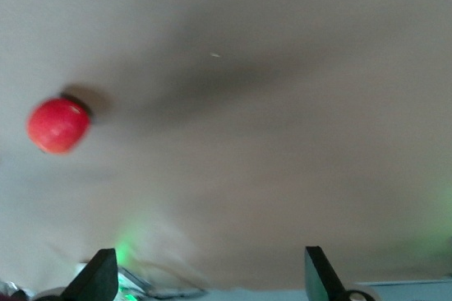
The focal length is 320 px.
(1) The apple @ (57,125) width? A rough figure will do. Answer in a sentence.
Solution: A gripper closing on the apple @ (57,125) needs an opening of about 74 millimetres.
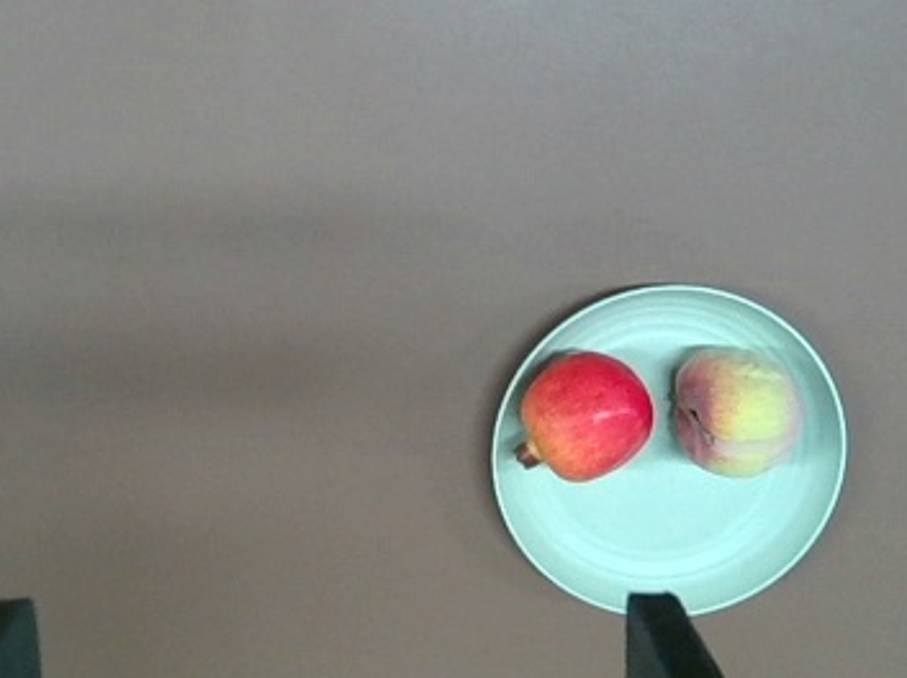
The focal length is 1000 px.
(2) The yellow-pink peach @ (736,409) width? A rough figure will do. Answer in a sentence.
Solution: A gripper closing on the yellow-pink peach @ (736,409) needs an opening of about 75 millimetres.
